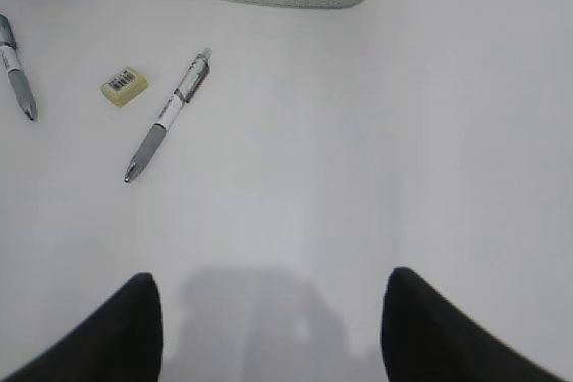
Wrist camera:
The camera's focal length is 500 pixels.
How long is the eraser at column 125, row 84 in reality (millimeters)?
about 35 mm
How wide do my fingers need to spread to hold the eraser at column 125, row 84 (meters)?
about 0.024 m
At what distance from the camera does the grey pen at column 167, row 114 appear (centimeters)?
about 40.4 cm
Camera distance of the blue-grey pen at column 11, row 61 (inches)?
about 16.9 in
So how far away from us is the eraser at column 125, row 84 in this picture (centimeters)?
about 41.5 cm
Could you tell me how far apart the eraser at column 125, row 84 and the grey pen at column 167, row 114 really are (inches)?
about 1.8 in
